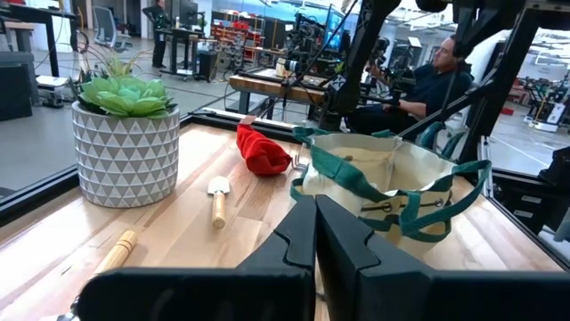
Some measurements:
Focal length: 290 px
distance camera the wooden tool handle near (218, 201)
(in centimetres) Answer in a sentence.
The estimated depth of the wooden tool handle near (218, 201) from the camera is 41.4 cm.
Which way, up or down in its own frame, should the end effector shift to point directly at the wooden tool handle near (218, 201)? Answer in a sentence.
In the gripper's frame, pointing straight at the wooden tool handle near (218, 201) requires the gripper to move down.
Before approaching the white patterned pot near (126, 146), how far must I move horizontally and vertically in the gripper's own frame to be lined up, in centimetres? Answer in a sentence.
To line the gripper up with the white patterned pot near (126, 146) in its own frame, it should move 21.3 cm to the left and 4.8 cm down.
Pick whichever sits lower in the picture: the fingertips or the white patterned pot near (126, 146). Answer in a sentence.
The fingertips are lower in the picture.
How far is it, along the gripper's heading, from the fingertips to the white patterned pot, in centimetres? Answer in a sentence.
The approach depth from the fingertips to the white patterned pot is about 24.9 cm.
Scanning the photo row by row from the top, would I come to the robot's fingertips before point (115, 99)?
No.
